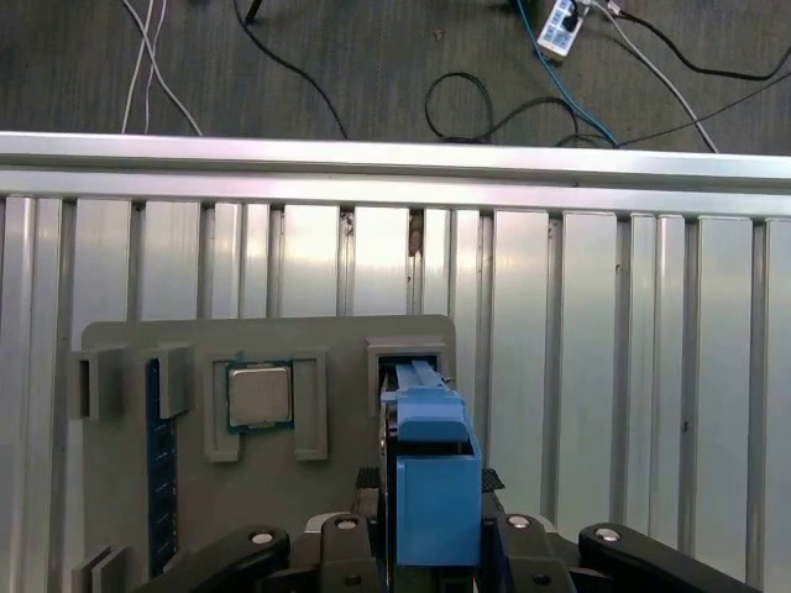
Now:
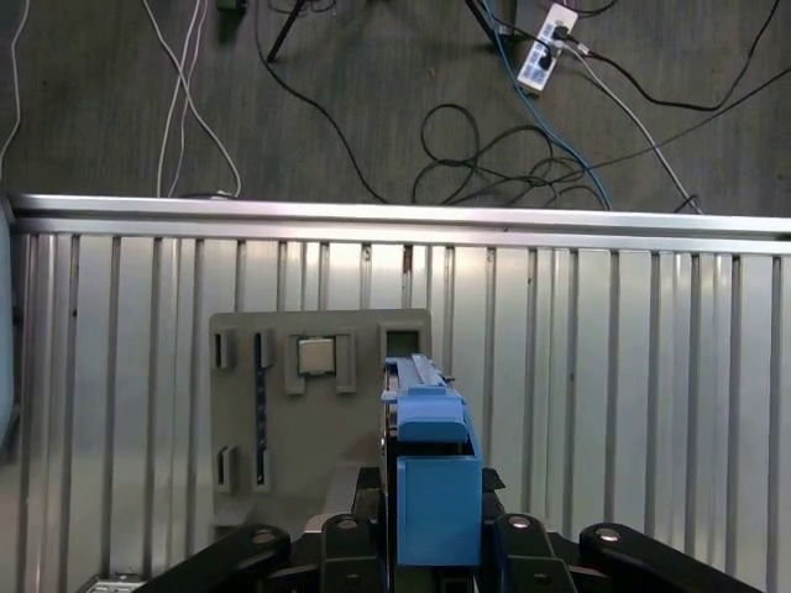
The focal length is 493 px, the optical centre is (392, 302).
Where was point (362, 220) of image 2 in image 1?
[339, 169]
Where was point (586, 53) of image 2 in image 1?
[617, 13]
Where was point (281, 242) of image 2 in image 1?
[205, 205]
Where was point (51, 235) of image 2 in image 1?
out of view
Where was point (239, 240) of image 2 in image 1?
[134, 201]
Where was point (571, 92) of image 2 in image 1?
[599, 58]
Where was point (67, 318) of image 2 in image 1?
out of view
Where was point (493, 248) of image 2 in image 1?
[558, 215]
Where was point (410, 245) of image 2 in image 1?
[421, 208]
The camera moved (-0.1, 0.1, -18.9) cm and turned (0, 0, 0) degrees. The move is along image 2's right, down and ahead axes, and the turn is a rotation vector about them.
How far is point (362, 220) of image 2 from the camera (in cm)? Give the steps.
Same point in image 1: (339, 169)
Lens distortion: small
Without the rotation = (339, 169) rotated by (0, 0, 0) degrees = (339, 169)
Shift in y = 169 - 220 = -51 px
Pixels from centre = 169 - 302 = -133 px
Depth = (focal length * move down - pixels from centre * move ahead) / shift = (493 * 0.1 - (-133) * (-18.9)) / (-51) = (49.3 - 2513.7) / (-51) = -2464.4 / (-51) = 48.3 cm
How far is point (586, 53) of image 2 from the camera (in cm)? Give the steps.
Same point in image 1: (617, 13)
Lens distortion: small
Without the rotation = (617, 13) rotated by (0, 0, 0) degrees = (617, 13)
Shift in y = 13 - 53 = -40 px
Pixels from centre = 13 - 302 = -289 px
Depth = (focal length * move down - pixels from centre * move ahead) / shift = (493 * 0.1 - (-289) * (-18.9)) / (-40) = (49.3 - 5462.1) / (-40) = -5412.8 / (-40) = 135.3 cm
